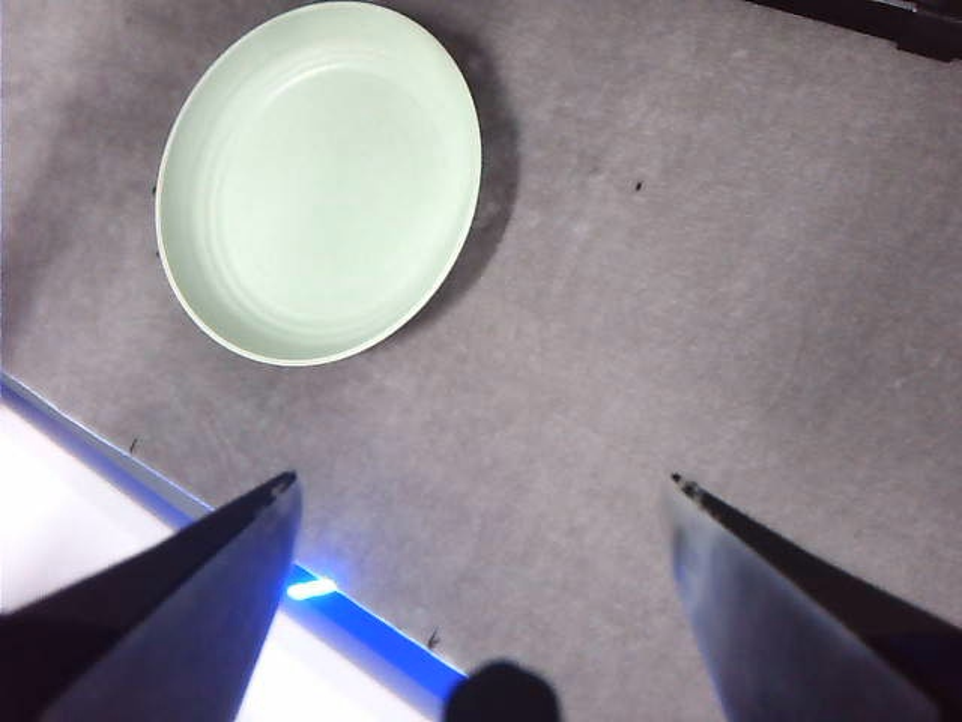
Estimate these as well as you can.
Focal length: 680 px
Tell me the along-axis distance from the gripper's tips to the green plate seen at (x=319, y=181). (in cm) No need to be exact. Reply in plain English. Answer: The approach-axis offset between the TCP and the green plate seen at (x=319, y=181) is 30 cm.
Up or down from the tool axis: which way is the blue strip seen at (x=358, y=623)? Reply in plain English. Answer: To aim directly at the blue strip seen at (x=358, y=623), the end effector must shift, in its own frame, down.
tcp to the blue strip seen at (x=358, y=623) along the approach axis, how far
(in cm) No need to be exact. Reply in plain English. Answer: The fingertips would come level with the blue strip seen at (x=358, y=623) after a forward move of 18 cm.
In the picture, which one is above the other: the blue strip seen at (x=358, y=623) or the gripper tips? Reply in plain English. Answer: In the picture, the gripper tips are above the blue strip seen at (x=358, y=623).
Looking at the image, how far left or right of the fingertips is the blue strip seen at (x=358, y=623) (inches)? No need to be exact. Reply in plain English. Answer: With respect to the gripper tips, the lateral displacement of the blue strip seen at (x=358, y=623) is 3 in left.
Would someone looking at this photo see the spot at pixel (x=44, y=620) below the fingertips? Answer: Yes.
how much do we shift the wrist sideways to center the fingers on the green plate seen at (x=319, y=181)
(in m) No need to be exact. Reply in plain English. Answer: Compared with the fingertips, the green plate seen at (x=319, y=181) sits off to the side by 0.10 m left.
